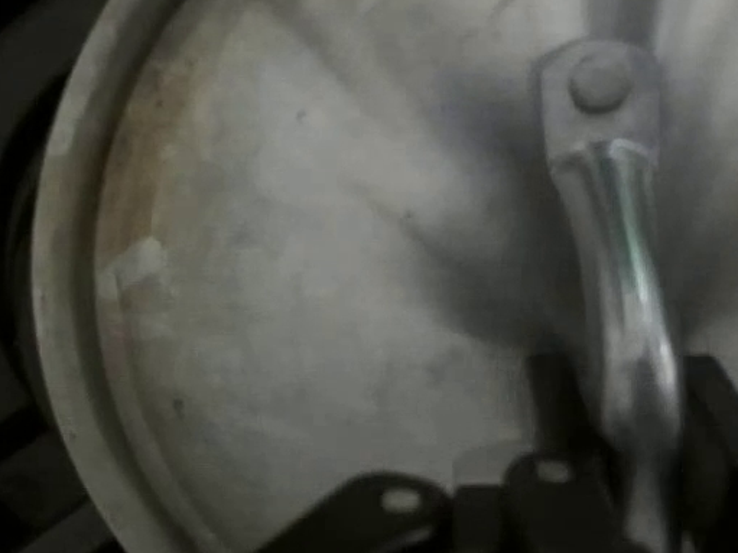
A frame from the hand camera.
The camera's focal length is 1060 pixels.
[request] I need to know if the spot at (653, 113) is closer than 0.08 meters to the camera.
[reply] no
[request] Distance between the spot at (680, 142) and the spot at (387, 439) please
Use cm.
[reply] Roughly 6.9 centimeters.
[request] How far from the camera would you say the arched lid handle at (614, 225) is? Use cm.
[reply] Depth: 15.7 centimeters.
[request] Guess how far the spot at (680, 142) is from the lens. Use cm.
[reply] 16.5 centimeters, roughly.
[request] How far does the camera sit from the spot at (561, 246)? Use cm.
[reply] Roughly 16.7 centimeters from the viewpoint.
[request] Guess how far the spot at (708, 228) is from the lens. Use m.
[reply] Roughly 0.167 meters.
